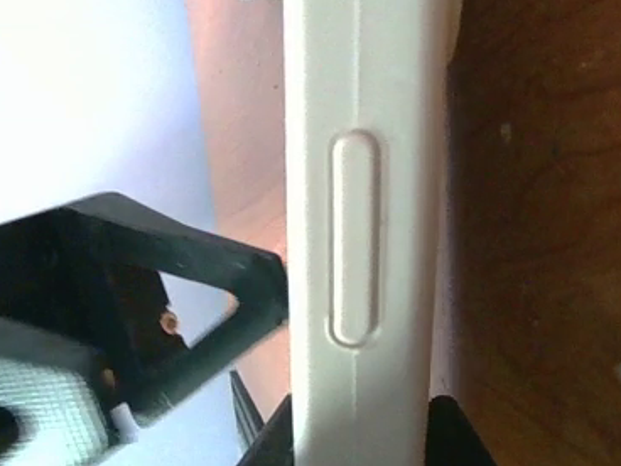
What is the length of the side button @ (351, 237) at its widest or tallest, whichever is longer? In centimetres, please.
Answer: 2.0
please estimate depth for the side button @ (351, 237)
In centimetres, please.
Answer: 5.8
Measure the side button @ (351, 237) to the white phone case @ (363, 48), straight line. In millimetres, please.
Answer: 16
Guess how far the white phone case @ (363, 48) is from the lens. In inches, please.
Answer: 2.1
